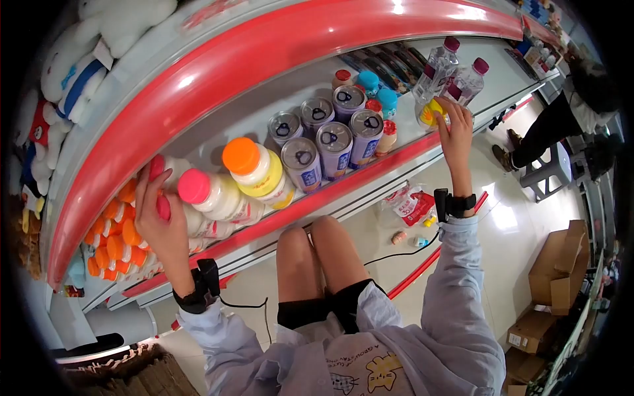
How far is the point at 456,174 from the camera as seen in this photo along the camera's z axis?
12.31 inches

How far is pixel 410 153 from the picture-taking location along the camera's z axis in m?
0.408

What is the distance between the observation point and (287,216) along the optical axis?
39.2 cm

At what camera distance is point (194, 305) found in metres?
0.219

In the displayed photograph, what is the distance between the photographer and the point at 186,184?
19.0 centimetres

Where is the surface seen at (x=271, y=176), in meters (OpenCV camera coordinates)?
(-0.058, -0.021, 0.246)

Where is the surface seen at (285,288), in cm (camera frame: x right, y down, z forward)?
(-9.7, 27.3, 53.7)

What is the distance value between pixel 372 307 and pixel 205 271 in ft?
1.354

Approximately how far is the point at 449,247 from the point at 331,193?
10.30 inches

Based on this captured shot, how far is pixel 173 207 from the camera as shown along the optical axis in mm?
200

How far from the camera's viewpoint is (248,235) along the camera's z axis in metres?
0.383

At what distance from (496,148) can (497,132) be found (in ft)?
0.543

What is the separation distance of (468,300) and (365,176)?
30.5 cm

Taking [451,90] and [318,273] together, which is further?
[318,273]

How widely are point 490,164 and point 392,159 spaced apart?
1.548 m

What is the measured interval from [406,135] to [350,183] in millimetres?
173

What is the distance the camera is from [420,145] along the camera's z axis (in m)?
0.405

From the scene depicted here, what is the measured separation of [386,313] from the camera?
45.4 centimetres

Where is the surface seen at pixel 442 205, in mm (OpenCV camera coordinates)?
(250, 24, 358)
